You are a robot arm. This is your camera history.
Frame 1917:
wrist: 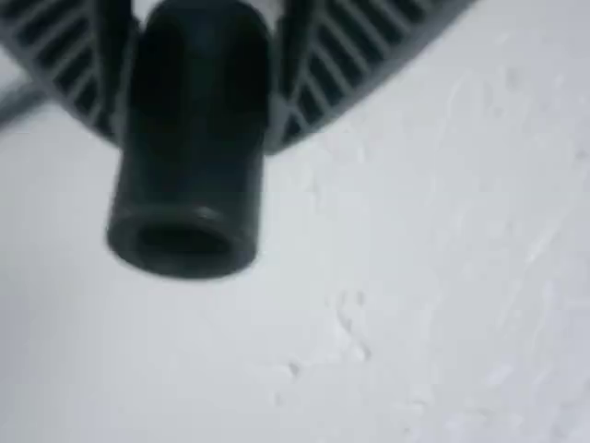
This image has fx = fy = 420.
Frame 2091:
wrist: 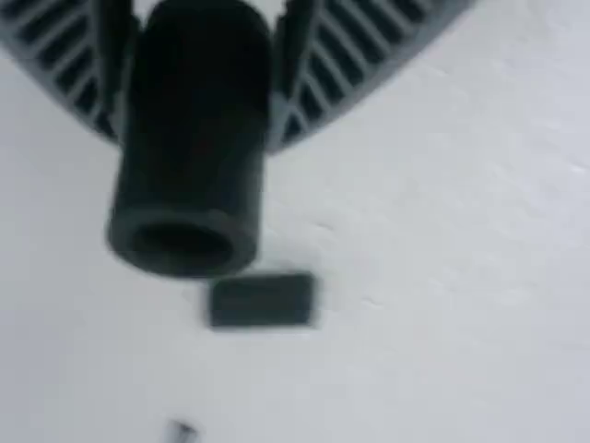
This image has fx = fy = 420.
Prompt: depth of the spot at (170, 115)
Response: 66 mm

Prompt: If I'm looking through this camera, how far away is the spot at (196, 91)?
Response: 66 mm

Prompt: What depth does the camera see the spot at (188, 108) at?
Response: 66 mm

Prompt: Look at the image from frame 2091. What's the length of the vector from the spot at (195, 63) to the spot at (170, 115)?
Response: 10 mm

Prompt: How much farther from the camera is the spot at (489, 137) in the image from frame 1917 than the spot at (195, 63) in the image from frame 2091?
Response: 160 mm

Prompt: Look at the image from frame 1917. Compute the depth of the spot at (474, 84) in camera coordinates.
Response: 220 mm

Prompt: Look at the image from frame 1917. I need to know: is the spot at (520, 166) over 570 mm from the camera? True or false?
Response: False

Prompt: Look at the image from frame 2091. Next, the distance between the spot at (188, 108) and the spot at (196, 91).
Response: 3 mm

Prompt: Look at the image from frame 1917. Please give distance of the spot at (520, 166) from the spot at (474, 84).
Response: 53 mm

